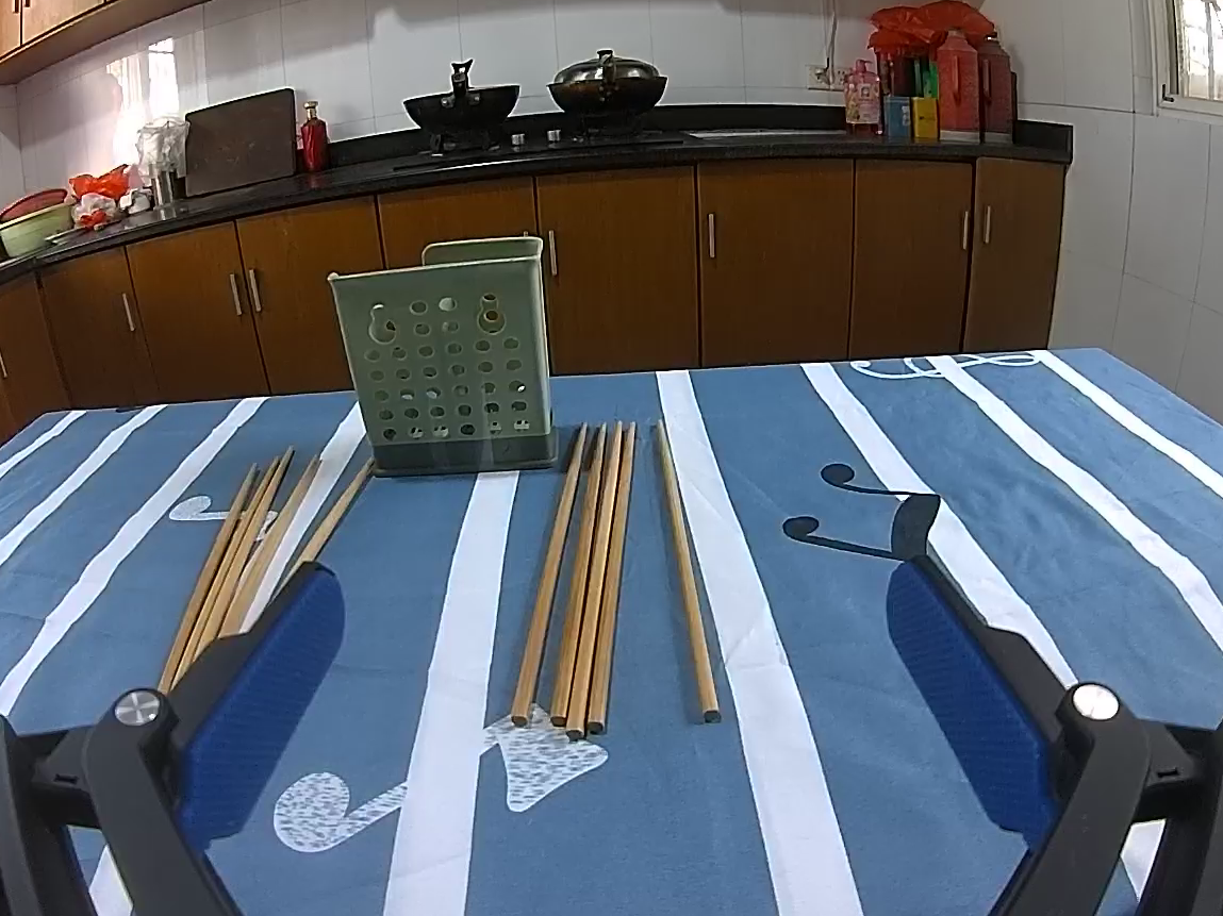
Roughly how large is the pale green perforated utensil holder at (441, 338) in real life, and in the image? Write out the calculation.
Actual size: about 15.6 cm
Edge pixels: (433, 244), (451, 472)
Apparent size = sqrt((451 - 433)^2 + (472 - 244)^2) = 229 px
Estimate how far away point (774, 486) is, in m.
0.40
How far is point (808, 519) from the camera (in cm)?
36.2
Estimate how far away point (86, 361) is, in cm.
144.3
